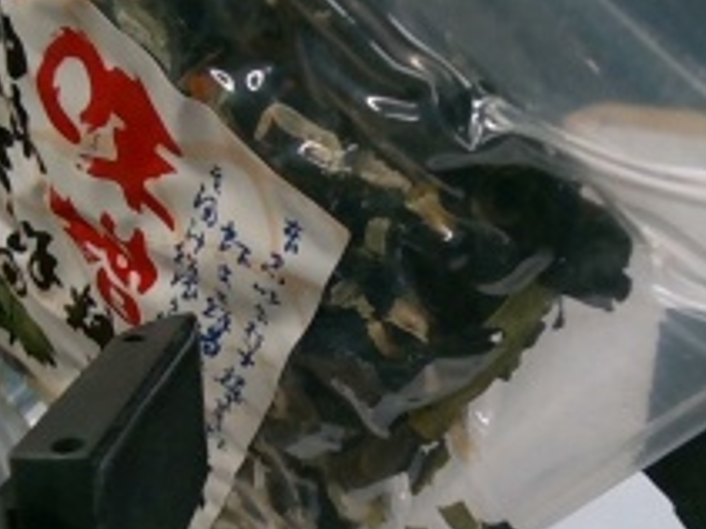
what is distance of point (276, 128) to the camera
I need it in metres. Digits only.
0.116
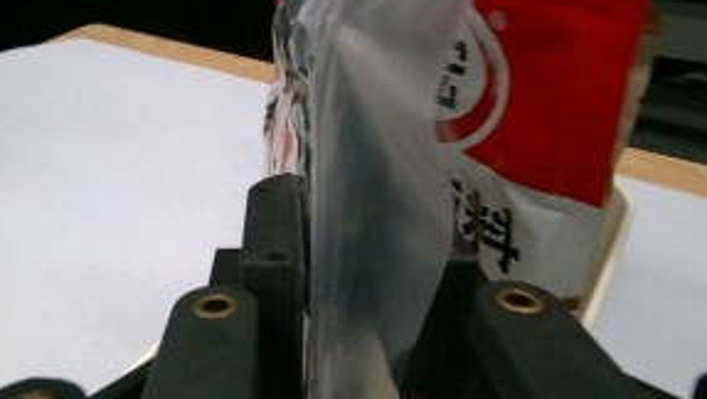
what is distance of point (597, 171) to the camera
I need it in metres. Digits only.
0.155
